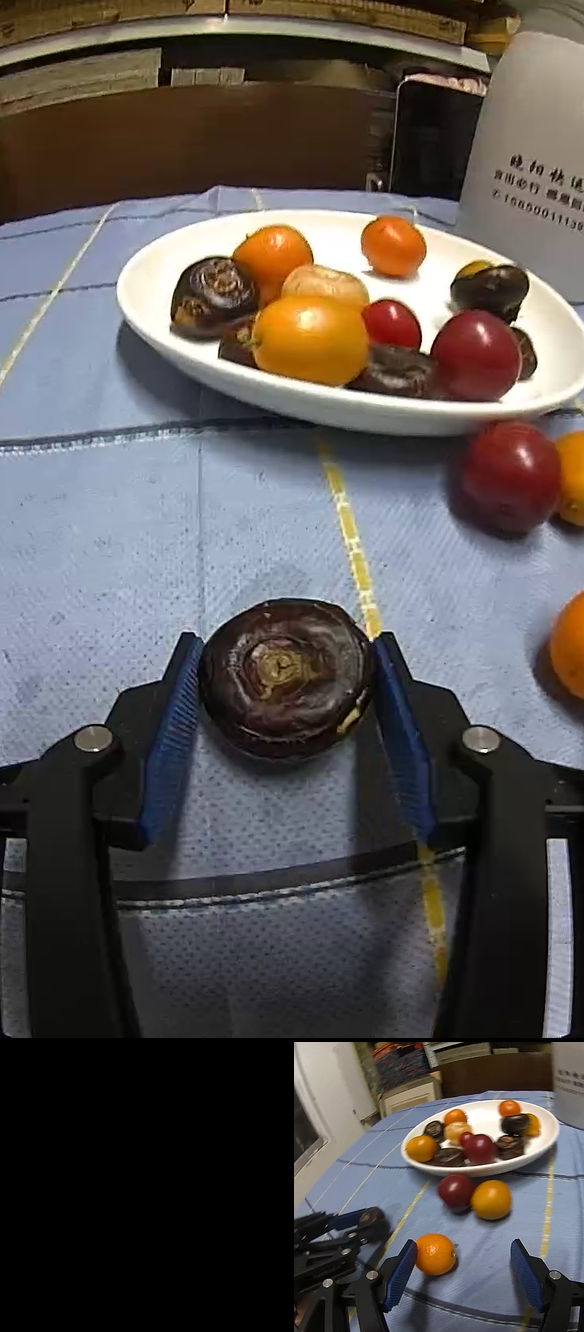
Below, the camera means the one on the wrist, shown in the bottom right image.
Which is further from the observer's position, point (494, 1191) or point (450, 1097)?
point (450, 1097)

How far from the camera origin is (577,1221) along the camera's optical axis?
0.116 meters

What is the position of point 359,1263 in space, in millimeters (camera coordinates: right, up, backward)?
(-102, -90, -173)

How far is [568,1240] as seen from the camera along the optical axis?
0.109 meters

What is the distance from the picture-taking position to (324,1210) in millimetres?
302

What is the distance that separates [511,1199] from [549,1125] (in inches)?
6.35

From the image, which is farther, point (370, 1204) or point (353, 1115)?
point (353, 1115)

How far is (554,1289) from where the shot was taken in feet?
0.174

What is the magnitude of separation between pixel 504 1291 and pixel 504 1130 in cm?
19.4

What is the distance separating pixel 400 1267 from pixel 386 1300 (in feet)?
0.084

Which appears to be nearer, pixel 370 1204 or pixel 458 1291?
pixel 458 1291

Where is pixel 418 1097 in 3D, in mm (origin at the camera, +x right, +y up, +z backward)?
(-177, 688, -1150)

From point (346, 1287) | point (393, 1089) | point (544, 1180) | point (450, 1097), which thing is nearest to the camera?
point (346, 1287)

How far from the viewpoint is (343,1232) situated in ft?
0.716

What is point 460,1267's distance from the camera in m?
0.133

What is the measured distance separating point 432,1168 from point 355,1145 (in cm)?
47.2

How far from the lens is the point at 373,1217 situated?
0.584 feet

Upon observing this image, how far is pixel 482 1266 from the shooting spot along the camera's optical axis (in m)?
0.127

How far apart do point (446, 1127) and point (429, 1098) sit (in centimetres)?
102.3

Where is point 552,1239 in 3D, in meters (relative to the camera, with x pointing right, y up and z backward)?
(0.100, -0.047, -0.118)

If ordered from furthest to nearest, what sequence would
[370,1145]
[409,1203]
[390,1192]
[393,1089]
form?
[393,1089] → [370,1145] → [390,1192] → [409,1203]

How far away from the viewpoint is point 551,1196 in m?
0.150

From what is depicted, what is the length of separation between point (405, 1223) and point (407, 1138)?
0.537ft
